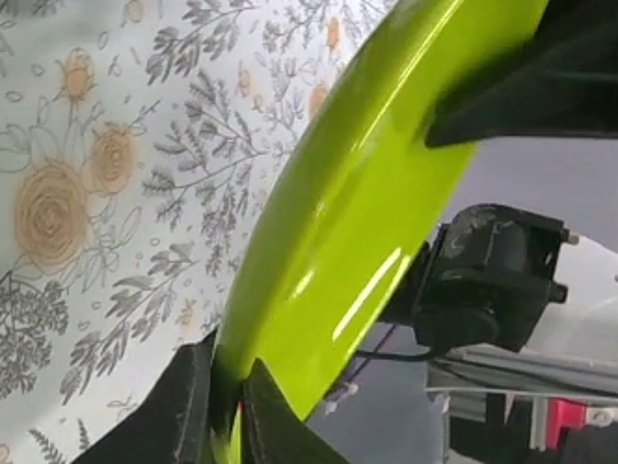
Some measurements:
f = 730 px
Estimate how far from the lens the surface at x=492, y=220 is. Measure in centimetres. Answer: 48.0 centimetres
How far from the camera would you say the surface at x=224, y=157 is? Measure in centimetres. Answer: 38.6 centimetres
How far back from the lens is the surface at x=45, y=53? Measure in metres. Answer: 0.262 metres
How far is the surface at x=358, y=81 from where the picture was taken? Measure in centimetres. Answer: 12.7 centimetres
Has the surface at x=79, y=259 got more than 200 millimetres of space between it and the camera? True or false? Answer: True
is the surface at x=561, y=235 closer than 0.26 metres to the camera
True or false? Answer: False
